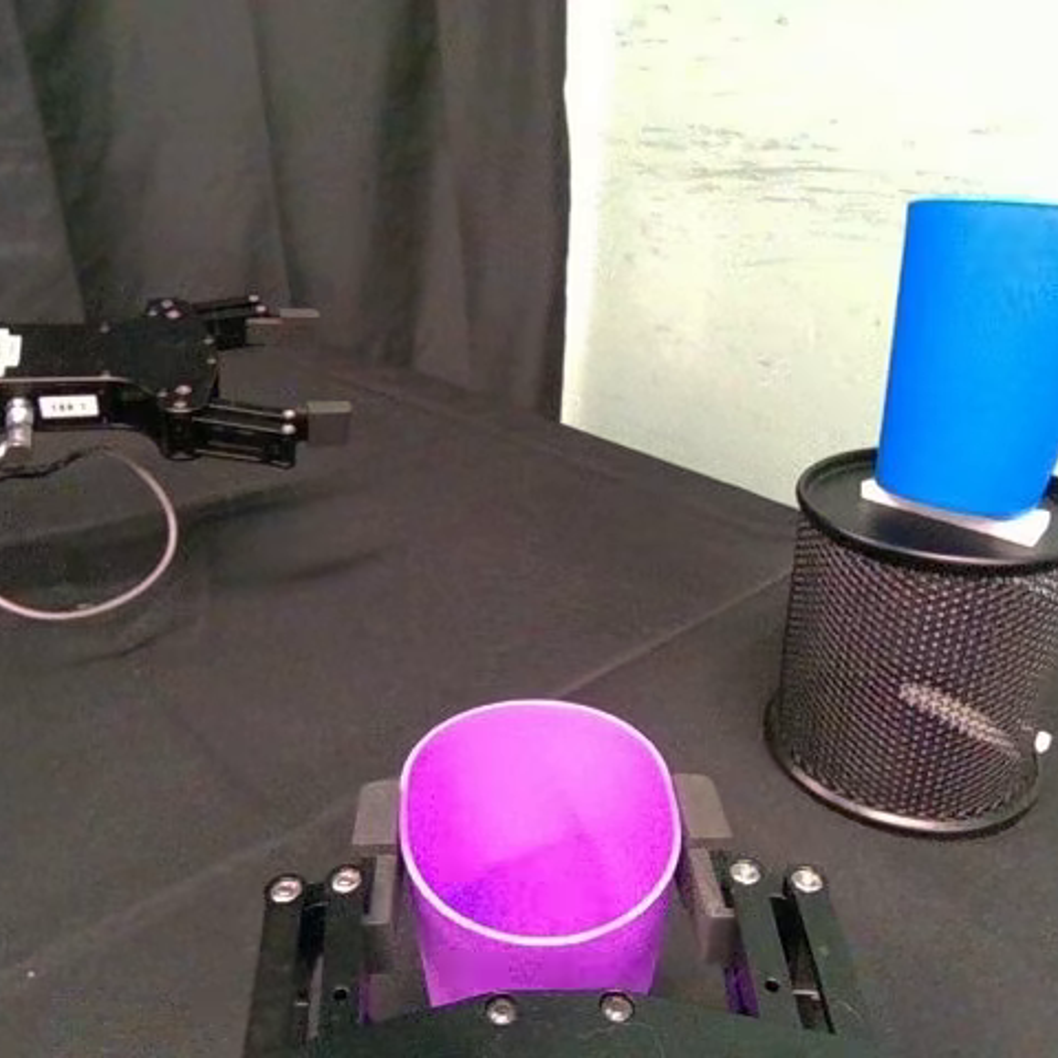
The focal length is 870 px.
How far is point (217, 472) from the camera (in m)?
0.563
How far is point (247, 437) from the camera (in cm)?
35.2
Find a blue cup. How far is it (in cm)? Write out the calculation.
Location: (1019, 292)
Edges: (1001, 516), (1040, 203)
Apparent size = √((1040 - 1001)² + (516 - 203)²) = 315 px
Actual size ≈ 8.2 cm
Distance = focal length × actual size / apparent size = 870 × 8.2 / 315 = 22.6 cm
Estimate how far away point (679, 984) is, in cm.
21.3
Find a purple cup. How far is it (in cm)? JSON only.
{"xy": [541, 814], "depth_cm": 17.4}
